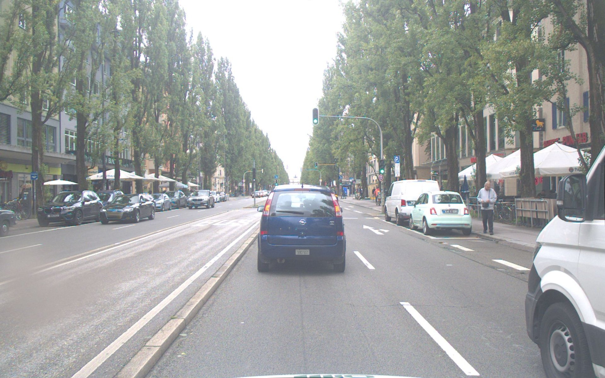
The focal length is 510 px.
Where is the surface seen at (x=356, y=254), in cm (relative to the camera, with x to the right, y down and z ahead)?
(117, 156, 1205)

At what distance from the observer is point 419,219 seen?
1909 cm

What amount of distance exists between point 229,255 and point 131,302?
4666 mm

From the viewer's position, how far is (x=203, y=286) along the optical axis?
24.9ft

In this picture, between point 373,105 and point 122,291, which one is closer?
point 122,291

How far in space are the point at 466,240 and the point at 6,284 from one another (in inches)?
481

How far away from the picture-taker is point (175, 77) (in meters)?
60.7

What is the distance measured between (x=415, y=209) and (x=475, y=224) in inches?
125

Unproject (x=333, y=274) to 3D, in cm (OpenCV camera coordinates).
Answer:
(48, 154, 931)

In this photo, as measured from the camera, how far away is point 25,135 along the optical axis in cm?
4128

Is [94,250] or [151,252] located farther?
[94,250]

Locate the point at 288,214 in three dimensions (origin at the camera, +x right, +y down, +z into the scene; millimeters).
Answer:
(-337, 486, 9154)

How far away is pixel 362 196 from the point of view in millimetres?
72614

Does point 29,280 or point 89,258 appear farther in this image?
point 89,258

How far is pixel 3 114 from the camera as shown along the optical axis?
38106 millimetres

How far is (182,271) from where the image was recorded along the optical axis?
29.2ft

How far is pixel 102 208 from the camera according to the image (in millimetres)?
28121

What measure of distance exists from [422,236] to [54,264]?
36.8ft

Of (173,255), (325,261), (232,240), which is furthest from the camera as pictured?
(232,240)

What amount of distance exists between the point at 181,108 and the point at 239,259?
63.4 meters

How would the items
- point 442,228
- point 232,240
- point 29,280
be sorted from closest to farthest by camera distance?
point 29,280 < point 232,240 < point 442,228

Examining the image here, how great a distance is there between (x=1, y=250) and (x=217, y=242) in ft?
20.5

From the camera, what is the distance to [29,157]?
39.7 metres
